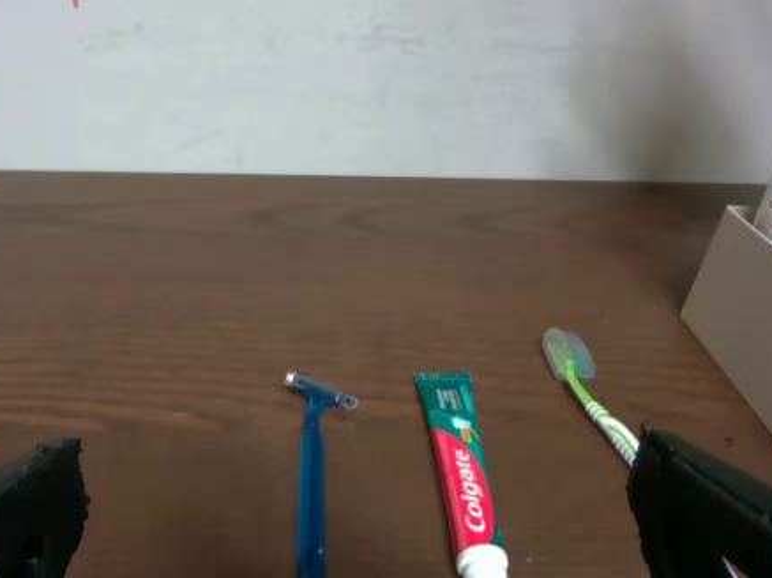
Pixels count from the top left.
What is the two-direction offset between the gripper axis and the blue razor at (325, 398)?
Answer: The alignment correction needed for the blue razor at (325, 398) in the gripper's frame is 1.1 centimetres left and 14.9 centimetres down.
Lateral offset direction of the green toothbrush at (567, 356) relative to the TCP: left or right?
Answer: That's right.
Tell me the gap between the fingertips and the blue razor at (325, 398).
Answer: Something like 24.7 centimetres.
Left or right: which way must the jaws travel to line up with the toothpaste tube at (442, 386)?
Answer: Easy: right.
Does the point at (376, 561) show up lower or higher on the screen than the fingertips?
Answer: The point at (376, 561) is lower in the photo.
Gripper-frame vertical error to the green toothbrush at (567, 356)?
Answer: Go 14.3 centimetres down.
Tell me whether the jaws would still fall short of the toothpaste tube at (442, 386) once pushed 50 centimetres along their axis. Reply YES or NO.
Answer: NO
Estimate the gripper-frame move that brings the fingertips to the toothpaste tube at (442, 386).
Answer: It's 5.8 centimetres right, 14.4 centimetres down and 20.3 centimetres forward in the gripper's frame.
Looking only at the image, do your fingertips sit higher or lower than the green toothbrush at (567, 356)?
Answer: In the image, the fingertips appear lower than the green toothbrush at (567, 356).
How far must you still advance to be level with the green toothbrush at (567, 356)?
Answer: Looks like 23.2 centimetres.
